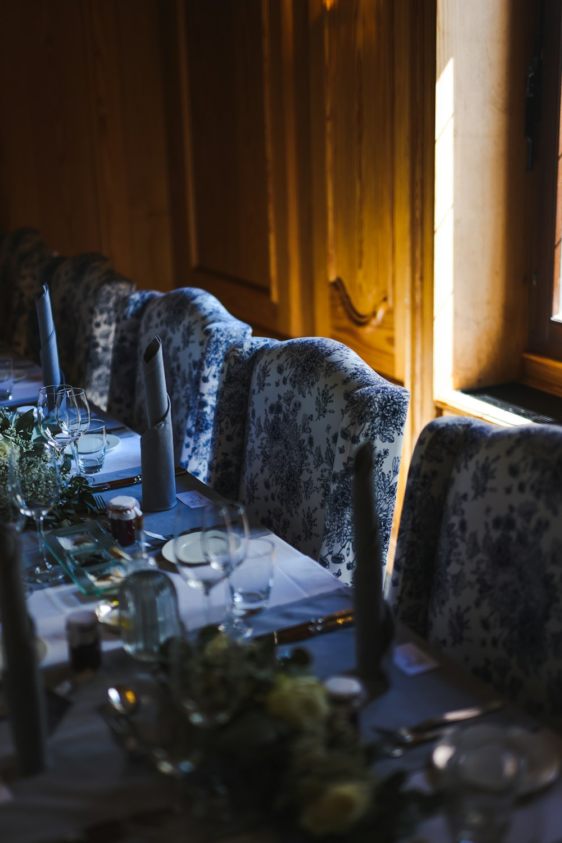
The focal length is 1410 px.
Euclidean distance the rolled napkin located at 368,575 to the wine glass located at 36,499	0.59 m
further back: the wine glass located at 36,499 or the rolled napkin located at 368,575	the wine glass
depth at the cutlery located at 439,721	1.76 m
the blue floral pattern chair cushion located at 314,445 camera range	2.59 m
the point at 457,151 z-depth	3.28 m
